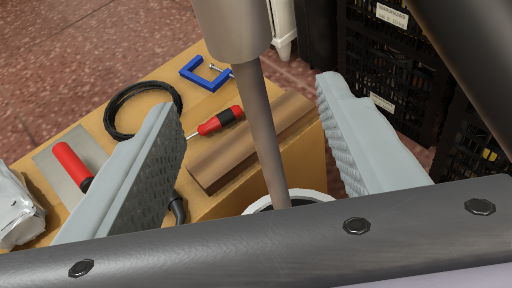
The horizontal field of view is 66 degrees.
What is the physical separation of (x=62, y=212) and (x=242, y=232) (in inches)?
29.76

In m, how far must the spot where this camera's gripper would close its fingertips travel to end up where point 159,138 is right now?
0.05

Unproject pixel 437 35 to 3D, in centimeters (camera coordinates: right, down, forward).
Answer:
(7.6, -4.5, 16.5)

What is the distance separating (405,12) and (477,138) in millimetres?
307

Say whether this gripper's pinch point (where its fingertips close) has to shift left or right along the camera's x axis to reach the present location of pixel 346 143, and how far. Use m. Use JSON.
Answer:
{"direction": "right", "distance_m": 0.030}

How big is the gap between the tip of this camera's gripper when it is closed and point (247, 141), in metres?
0.53

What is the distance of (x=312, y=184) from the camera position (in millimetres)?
900

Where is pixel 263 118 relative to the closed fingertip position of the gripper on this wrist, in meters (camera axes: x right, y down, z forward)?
(0.008, 0.000, 0.053)

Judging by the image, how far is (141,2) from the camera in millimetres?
1817

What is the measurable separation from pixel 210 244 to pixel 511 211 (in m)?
0.05

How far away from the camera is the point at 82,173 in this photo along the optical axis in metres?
0.69

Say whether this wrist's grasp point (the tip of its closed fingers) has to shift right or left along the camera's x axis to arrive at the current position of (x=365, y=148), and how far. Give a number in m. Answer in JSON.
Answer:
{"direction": "right", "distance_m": 0.034}

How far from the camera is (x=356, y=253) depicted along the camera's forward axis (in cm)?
6.3

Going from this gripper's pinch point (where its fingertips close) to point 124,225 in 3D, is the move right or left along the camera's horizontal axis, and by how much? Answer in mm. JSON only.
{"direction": "left", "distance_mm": 33}

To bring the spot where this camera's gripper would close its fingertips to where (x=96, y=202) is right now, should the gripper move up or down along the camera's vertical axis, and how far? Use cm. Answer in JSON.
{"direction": "down", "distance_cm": 3.2}

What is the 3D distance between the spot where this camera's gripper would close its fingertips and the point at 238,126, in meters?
0.56

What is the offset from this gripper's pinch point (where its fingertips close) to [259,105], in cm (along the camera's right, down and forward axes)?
(0.5, -0.7, 4.3)

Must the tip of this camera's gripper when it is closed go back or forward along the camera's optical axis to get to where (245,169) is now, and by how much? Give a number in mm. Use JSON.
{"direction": "forward", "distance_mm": 528}

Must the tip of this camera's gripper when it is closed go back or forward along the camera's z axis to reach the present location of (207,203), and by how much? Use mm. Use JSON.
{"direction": "forward", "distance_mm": 502}

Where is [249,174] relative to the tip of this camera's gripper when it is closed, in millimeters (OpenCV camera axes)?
(-8, 70, 523)
